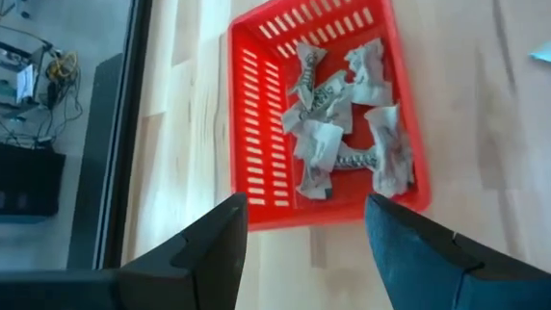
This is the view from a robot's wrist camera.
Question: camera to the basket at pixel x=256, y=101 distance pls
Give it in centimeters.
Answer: 22.8 centimeters.

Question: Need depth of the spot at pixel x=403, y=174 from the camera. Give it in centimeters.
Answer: 18.3 centimeters.

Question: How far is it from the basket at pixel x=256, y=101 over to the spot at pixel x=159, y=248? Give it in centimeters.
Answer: 17.2 centimeters.

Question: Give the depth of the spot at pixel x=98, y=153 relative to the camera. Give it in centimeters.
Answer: 204.1 centimeters.

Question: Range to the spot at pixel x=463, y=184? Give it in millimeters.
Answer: 176 millimeters.

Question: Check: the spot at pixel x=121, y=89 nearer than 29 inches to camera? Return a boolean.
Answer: True

